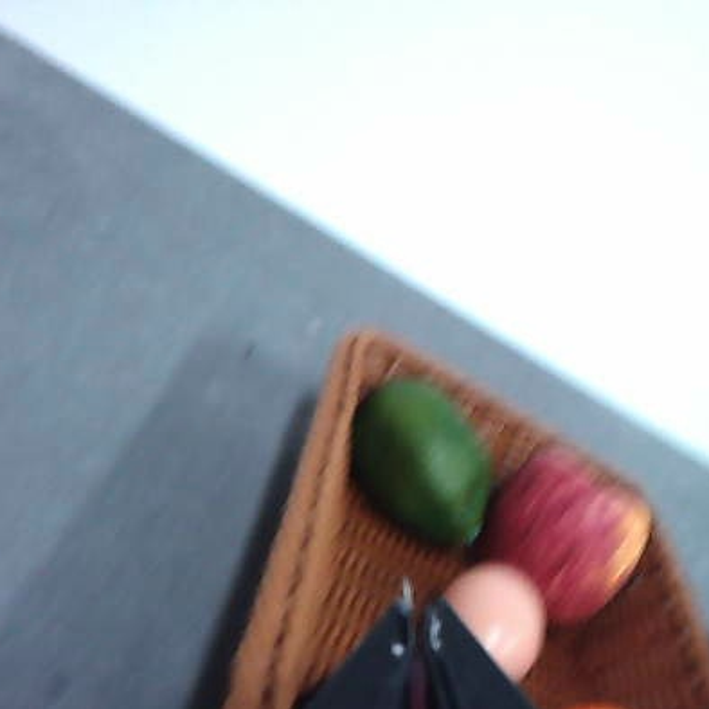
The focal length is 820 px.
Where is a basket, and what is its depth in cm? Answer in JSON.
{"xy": [299, 596], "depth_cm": 22.9}
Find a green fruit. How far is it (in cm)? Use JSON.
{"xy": [420, 459], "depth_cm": 36.4}
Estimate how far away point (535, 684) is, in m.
0.353
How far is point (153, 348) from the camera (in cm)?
41.2
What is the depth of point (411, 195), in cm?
69.9
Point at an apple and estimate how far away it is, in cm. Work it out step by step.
Pixel: (569, 533)
Opposite edges: (510, 477), (624, 588)
Apparent size = √((624 - 510)² + (588 - 477)²) = 159 px
Real size ≈ 7.1 cm
Distance from the camera = focal length · real size / apparent size = 820 · 7.1 / 159 = 36.6 cm
